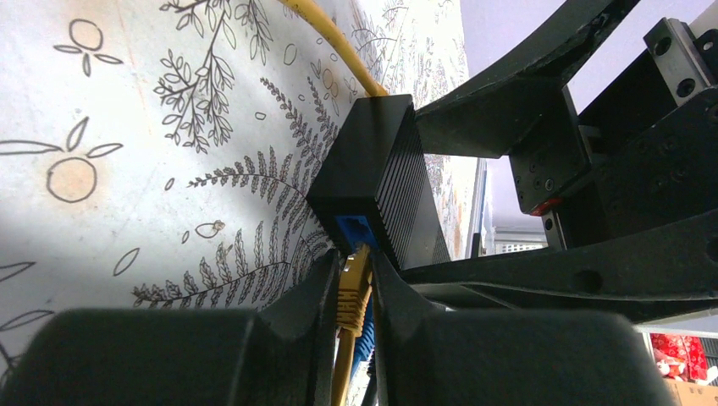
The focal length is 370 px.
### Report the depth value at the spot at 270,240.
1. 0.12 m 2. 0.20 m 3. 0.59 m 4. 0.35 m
1

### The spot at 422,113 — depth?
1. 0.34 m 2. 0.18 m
2

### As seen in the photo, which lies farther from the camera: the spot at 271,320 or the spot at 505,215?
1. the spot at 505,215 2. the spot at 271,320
1

